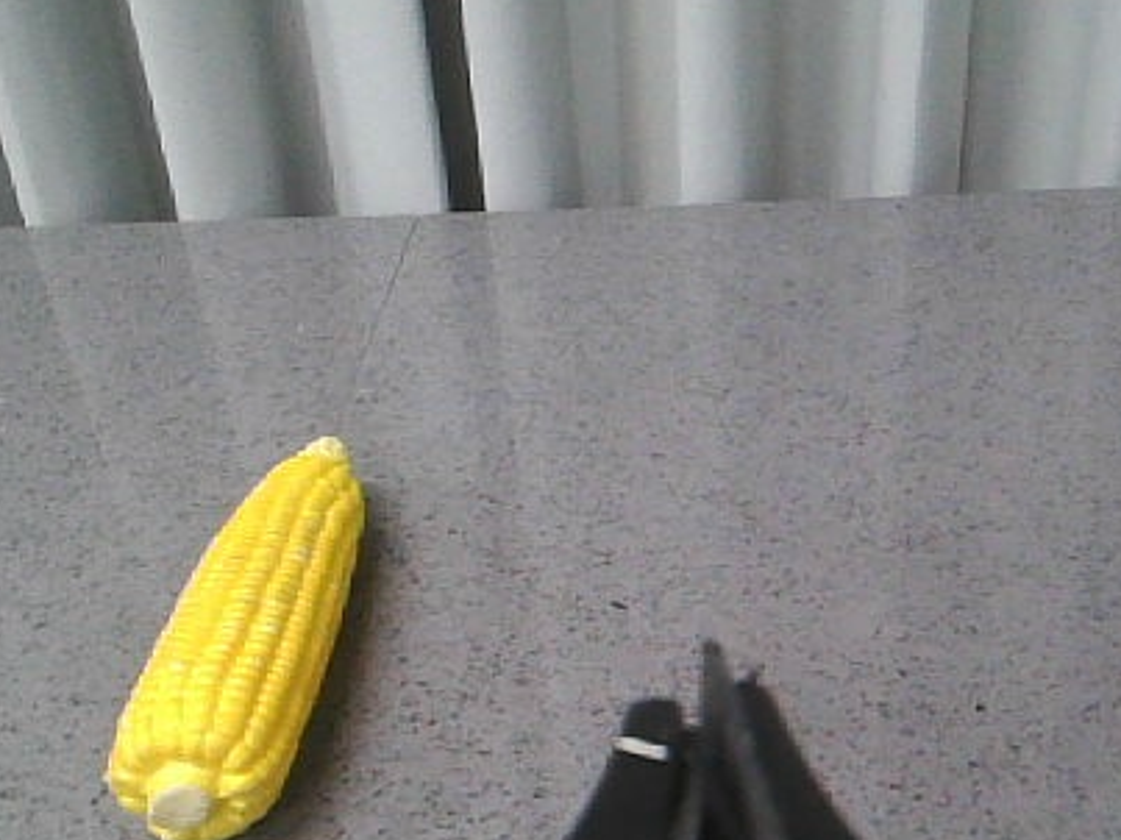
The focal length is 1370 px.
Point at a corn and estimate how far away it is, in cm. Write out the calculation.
Position in the image: (218, 713)
Edge pixels: (179, 604), (321, 675)
Size in the image = √((321 − 179)² + (675 − 604)²) = 159 px
Physical size ≈ 4.6 cm
Distance from the camera = focal length × physical size / size in the image = 1370 × 4.6 / 159 = 39.6 cm
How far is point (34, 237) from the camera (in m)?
0.76
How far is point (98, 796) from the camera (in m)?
0.40
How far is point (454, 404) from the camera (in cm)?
59.3
